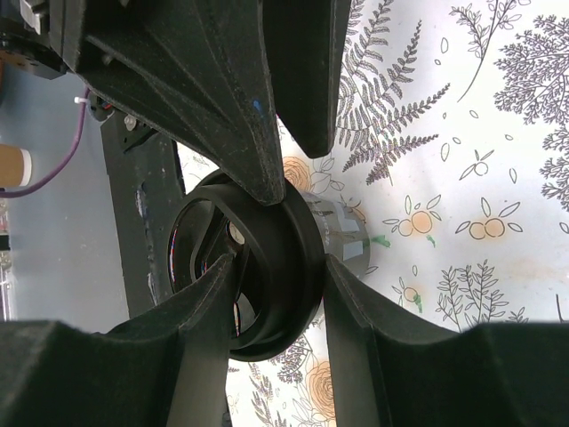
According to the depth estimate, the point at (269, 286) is 12.7 centimeters from the camera.
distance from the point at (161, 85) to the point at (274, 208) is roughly 5.9 centimeters
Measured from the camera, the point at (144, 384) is 5.3 centimeters away.
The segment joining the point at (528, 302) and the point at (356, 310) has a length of 13.4 centimeters.
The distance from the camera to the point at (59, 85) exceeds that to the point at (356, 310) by 41.6 centimeters.
